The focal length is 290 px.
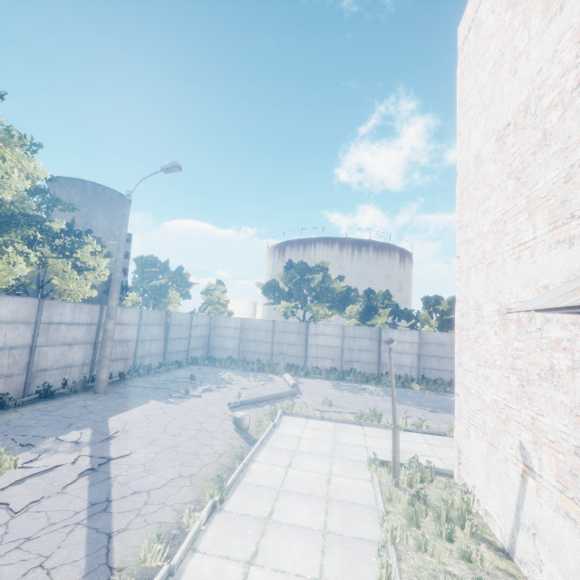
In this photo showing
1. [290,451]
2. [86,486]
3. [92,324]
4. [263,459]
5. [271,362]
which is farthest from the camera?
[271,362]

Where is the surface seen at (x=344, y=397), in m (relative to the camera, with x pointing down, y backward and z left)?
(5.48, -14.80, -2.80)

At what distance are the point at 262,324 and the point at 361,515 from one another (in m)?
19.7

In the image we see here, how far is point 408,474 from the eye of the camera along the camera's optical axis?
669cm

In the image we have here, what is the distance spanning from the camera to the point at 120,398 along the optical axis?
1178 centimetres

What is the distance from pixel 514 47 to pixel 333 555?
30.8 ft

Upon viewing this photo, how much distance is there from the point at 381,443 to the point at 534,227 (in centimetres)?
741

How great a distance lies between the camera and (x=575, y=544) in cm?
348

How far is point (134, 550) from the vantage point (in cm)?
429

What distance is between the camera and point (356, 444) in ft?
29.1

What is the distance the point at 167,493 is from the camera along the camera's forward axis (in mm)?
5723

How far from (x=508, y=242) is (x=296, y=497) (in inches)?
252

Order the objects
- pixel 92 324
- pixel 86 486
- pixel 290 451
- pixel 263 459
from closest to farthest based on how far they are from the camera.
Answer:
pixel 86 486 < pixel 263 459 < pixel 290 451 < pixel 92 324

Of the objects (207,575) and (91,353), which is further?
(91,353)

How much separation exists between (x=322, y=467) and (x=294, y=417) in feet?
12.5

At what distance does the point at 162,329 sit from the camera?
63.2ft

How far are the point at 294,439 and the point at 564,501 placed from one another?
6.49 metres

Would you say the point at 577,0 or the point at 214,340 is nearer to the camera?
the point at 577,0

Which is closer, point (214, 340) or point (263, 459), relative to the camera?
point (263, 459)

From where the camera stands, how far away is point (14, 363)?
34.2 ft

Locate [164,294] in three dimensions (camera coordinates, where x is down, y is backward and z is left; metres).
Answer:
(0.39, -22.73, 9.84)

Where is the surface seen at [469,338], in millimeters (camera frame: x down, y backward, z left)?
(1117, -6680, -4143)

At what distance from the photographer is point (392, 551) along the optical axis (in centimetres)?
446
